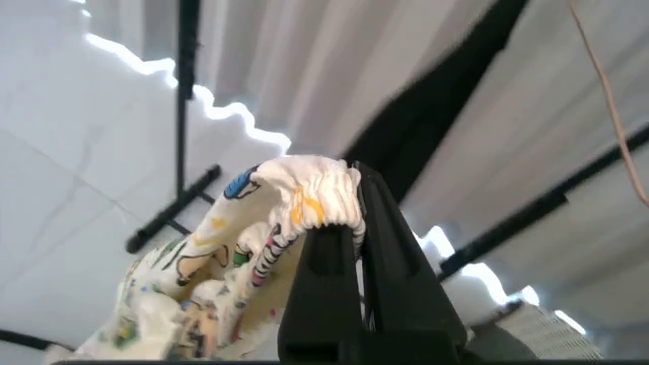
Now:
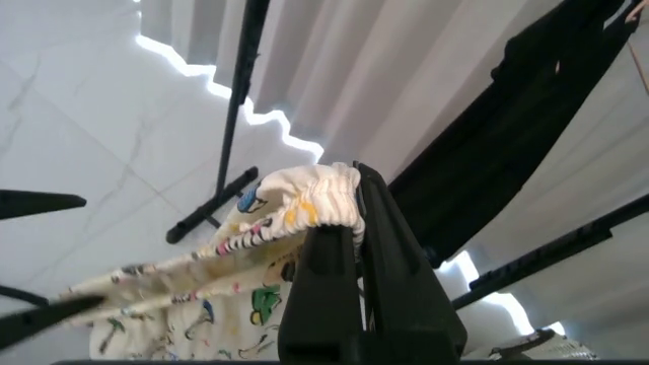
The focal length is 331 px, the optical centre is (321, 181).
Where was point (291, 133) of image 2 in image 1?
[256, 125]
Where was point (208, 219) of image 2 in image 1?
[170, 224]
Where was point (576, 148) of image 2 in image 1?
[532, 118]
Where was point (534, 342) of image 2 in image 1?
[504, 312]
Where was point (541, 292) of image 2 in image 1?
[511, 260]
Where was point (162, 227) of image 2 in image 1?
[120, 237]
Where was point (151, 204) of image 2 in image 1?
[107, 213]
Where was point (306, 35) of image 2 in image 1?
[258, 24]
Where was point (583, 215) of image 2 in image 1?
[544, 183]
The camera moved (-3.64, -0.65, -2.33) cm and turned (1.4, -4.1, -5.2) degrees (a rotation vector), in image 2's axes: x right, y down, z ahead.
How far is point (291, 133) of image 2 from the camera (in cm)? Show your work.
Match in image 1: (256, 125)
Lens distortion: small
With the camera's turn undone = (256, 125) rotated by (-1.4, 4.1, 5.2) degrees = (285, 129)
Shift in x = 285 − 291 = -6 px, too small to triangulate
Depth by eye ≈ 143.3 cm
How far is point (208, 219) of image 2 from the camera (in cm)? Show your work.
Match in image 1: (170, 224)
Lens distortion: small
With the camera's turn undone = (170, 224) rotated by (-1.4, 4.1, 5.2) degrees = (194, 218)
Shift in x = 194 − 208 = -14 px
Pixels from centre = 194 − 321 = -127 px
Depth = (focal length × move right − pixels from centre × move ahead) ÷ shift = (331 × (-3.64) − (-127) × (-2.33)) ÷ (-14) = (-1204.84 − 295.91) ÷ (-14) = -1500.75 ÷ (-14) = 107.2 cm
